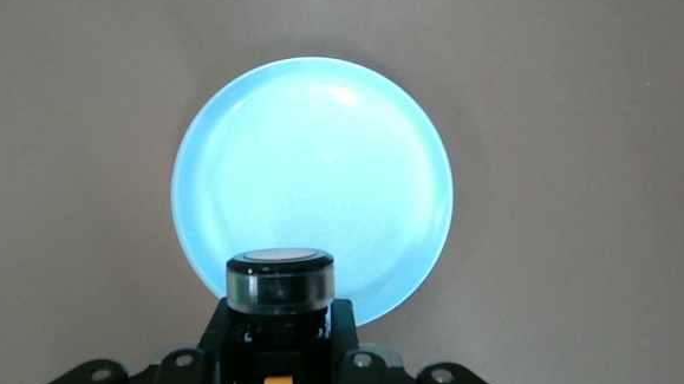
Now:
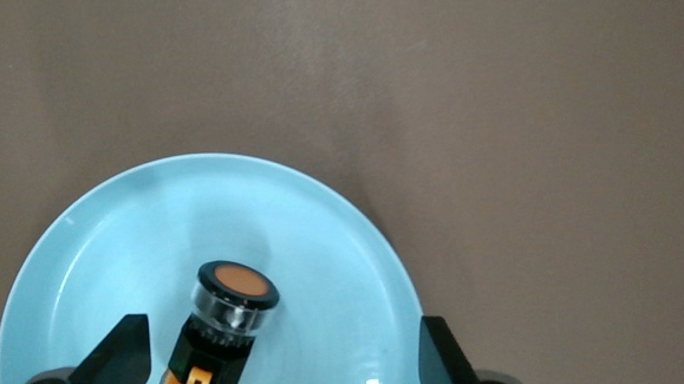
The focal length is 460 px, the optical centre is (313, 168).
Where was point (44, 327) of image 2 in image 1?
[195, 187]
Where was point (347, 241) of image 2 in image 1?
[391, 110]
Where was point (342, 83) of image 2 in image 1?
[377, 1]
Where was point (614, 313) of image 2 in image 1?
[579, 144]
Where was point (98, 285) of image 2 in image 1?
[226, 157]
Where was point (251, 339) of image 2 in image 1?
moved
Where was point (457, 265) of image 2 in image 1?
[467, 121]
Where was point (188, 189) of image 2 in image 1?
[279, 86]
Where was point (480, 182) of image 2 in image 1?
[479, 61]
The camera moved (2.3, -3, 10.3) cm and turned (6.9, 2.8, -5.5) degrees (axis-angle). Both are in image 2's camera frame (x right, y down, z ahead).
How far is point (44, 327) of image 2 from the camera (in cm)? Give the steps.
Same point in image 1: (195, 187)
Lens distortion: small
Without the rotation = (195, 187) rotated by (-6.9, -2.8, 5.5) degrees = (165, 231)
Disparity in x = 165 − 44 = 121 px
Pixels from centre = 165 − 313 = -148 px
Depth = (focal length × move right − pixels from centre × move ahead) / disparity = (460 × 2.3 − (-148) × 10.3) / 121 = (1058 − (-1524.4)) / 121 = 2582.4 / 121 = 21.3 cm
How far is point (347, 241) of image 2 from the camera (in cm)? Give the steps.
Same point in image 1: (391, 110)
Lens distortion: small
Without the rotation = (391, 110) rotated by (-6.9, -2.8, 5.5) degrees = (370, 172)
Disparity in y = 172 − 241 = -69 px
Pixels from centre = 172 − 168 = 4 px
Depth = (focal length × move down − pixels from centre × move ahead) / disparity = (460 × (-3) − 4 × 10.3) / (-69) = (-1380 − 41.2) / (-69) = -1421.2 / (-69) = 20.6 cm
